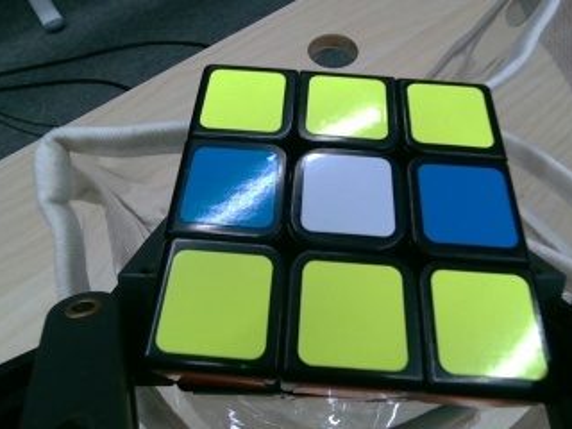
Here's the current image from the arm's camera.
> Compare the depth of the point at (161, 179) and the point at (488, 317); which is closer to the camera? Reply in plain English.
Out of the point at (161, 179) and the point at (488, 317), closest to the camera is the point at (488, 317).
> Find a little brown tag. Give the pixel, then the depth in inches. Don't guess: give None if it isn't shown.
None
